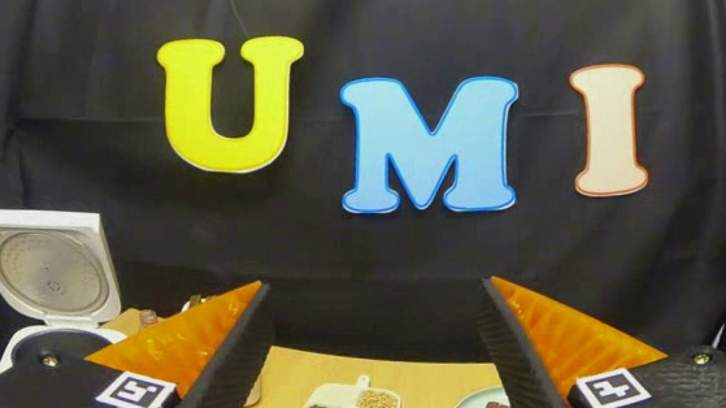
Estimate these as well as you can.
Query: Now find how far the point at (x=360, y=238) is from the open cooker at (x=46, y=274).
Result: About 586 millimetres
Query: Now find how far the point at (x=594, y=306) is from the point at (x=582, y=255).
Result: About 147 millimetres
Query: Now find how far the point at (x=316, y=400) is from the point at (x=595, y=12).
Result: About 1006 millimetres
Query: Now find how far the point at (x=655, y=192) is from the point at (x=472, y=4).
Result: About 596 millimetres
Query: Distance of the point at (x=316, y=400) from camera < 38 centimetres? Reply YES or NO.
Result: NO
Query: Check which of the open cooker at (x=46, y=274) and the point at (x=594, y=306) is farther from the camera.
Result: The point at (x=594, y=306)
